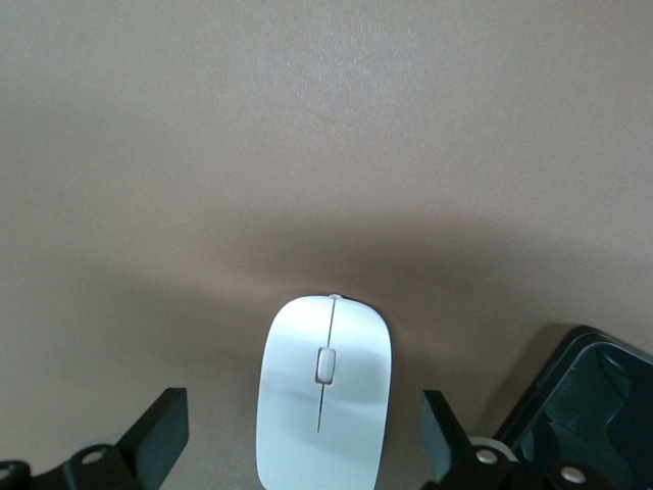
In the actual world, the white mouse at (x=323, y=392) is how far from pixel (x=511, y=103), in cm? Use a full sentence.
The 3D distance between the white mouse at (x=323, y=392) and pixel (x=511, y=103) comes to 14.6 centimeters.
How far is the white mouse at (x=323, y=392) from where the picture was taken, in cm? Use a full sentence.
In this image, the depth of the white mouse at (x=323, y=392) is roughly 17.9 centimeters.
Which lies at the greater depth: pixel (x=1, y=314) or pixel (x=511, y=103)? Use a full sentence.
Of pixel (x=1, y=314) and pixel (x=511, y=103), the camera is farther from pixel (x=1, y=314).
